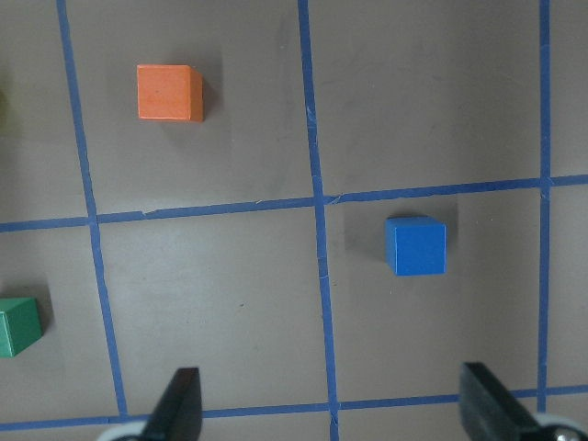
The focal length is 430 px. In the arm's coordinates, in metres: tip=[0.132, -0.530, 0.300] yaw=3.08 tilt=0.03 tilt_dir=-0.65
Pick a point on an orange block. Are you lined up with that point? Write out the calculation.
Orange block: pixel (168, 89)
Going straight down, the gripper lands at: (314, 247)
Error right in the picture ≈ -0.133 m
Error up in the picture ≈ 0.157 m
Picture right, in the arm's axes = (cos(yaw), sin(yaw)) = (cos(3.08), sin(3.08)) = (-0.998, 0.062)
Picture up, in the arm's axes = (-sin(yaw), cos(yaw)) = (-0.062, -0.998)
Move = error right × picture right + error up × picture up = -0.133 × (-0.998, 0.062) + 0.157 × (-0.062, -0.998) = (0.123, -0.165) m
Goal = tip + move = (0.132, -0.530) + (0.123, -0.165) = (0.255, -0.695) m
Length of the move = √(0.123² + (-0.165)²) = 0.206 m
Lined up (within 0.02 m)? 0.206 ≥ 0.02, so no
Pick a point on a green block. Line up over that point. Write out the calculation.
Green block: pixel (19, 316)
Going straight down, the gripper lands at: (314, 247)
Error right in the picture ≈ -0.317 m
Error up in the picture ≈ -0.067 m
Picture right, in the arm's axes = (cos(yaw), sin(yaw)) = (cos(3.08), sin(3.08)) = (-0.998, 0.062)
Picture up, in the arm's axes = (-sin(yaw), cos(yaw)) = (-0.062, -0.998)
Move = error right × picture right + error up × picture up = -0.317 × (-0.998, 0.062) + (-0.067) × (-0.062, -0.998) = (0.321, 0.047) m
Goal = tip + move = (0.132, -0.530) + (0.321, 0.047) = (0.453, -0.483) m
Length of the move = √(0.321² + 0.047²) = 0.324 m
Lined up before the move (within 0.02 m)? 0.324 ≥ 0.02, so no
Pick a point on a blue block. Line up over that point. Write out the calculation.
Blue block: pixel (415, 239)
Going straight down, the gripper lands at: (314, 247)
Error right in the picture ≈ 0.095 m
Error up in the picture ≈ 0.014 m
Picture right, in the arm's axes = (cos(yaw), sin(yaw)) = (cos(3.08), sin(3.08)) = (-0.998, 0.062)
Picture up, in the arm's axes = (-sin(yaw), cos(yaw)) = (-0.062, -0.998)
Move = error right × picture right + error up × picture up = 0.095 × (-0.998, 0.062) + 0.014 × (-0.062, -0.998) = (-0.096, -0.008) m
Goal = tip + move = (0.132, -0.530) + (-0.096, -0.008) = (0.036, -0.538) m
Length of the move = √((-0.096)² + (-0.008)²) = 0.096 m
Lined up before the move (within 0.02 m)? 0.096 ≥ 0.02, so no
